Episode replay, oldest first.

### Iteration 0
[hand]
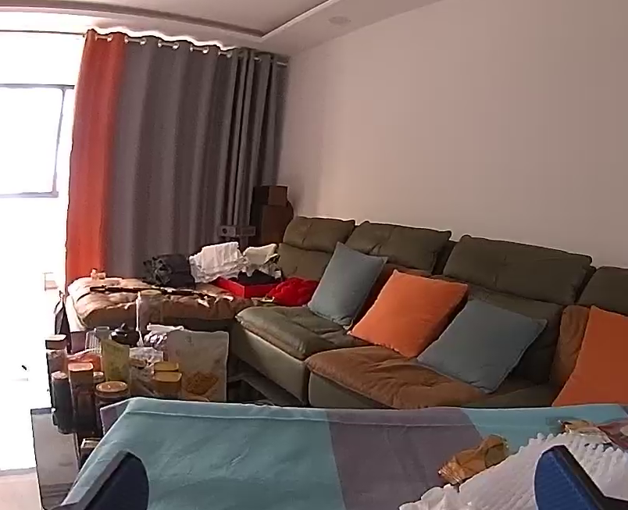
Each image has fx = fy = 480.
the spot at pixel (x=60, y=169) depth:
3.41 m.
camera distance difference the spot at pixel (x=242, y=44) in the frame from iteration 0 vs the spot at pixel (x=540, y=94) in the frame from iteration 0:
1.76 m.

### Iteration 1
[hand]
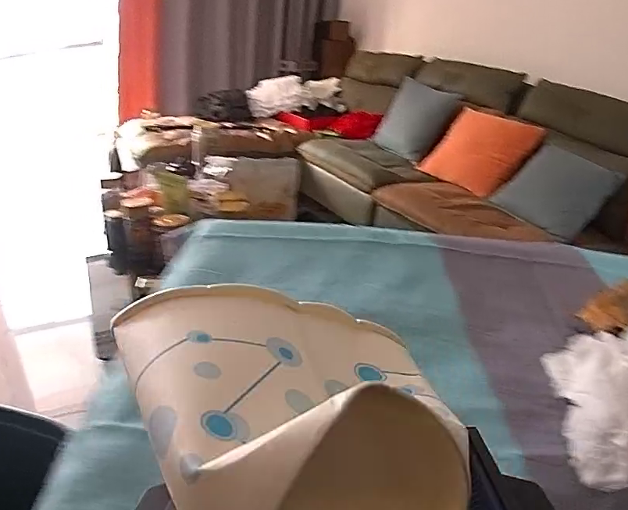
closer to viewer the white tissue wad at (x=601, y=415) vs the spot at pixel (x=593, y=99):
The white tissue wad at (x=601, y=415).

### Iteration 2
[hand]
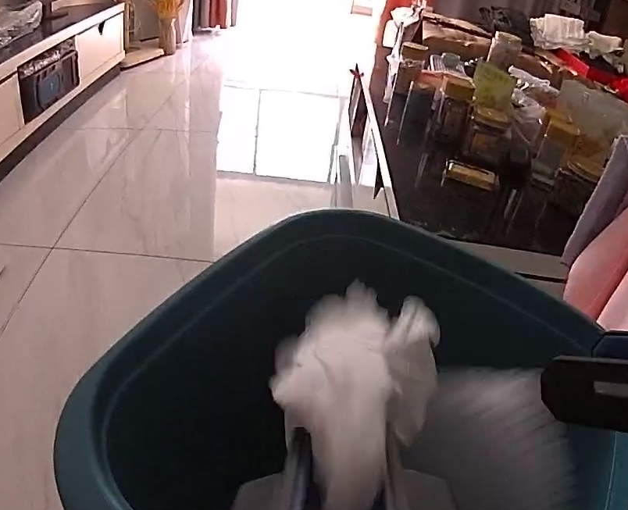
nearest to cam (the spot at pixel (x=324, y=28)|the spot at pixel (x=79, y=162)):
The spot at pixel (x=79, y=162).
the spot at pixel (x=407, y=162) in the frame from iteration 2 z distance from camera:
0.91 m.

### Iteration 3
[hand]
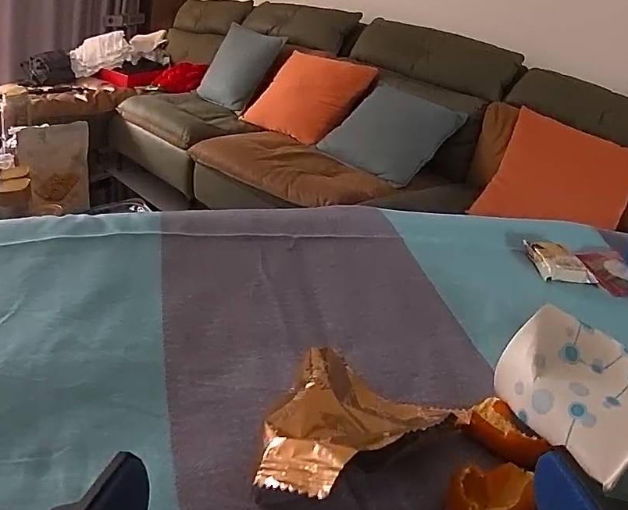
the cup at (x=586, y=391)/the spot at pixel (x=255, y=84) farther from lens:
The spot at pixel (x=255, y=84).
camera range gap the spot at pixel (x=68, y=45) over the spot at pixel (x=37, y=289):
2.73 m.
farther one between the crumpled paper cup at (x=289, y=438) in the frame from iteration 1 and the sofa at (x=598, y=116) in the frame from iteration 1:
The sofa.
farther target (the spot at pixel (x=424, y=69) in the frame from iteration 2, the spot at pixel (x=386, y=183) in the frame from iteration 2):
The spot at pixel (x=424, y=69) in the frame from iteration 2.
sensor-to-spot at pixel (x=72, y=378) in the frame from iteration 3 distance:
0.18 m.
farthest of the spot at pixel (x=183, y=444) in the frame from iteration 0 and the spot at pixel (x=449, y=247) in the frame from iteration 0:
The spot at pixel (x=449, y=247) in the frame from iteration 0.
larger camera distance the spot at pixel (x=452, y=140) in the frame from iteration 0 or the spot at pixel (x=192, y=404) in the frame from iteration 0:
The spot at pixel (x=452, y=140) in the frame from iteration 0.
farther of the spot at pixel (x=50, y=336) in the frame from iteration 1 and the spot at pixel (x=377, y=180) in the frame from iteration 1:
The spot at pixel (x=377, y=180) in the frame from iteration 1.
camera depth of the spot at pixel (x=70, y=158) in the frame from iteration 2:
1.59 m.
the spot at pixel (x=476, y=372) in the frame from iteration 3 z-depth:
0.23 m.
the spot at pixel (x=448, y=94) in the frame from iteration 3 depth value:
1.58 m.
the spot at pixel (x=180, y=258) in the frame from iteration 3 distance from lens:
0.28 m.
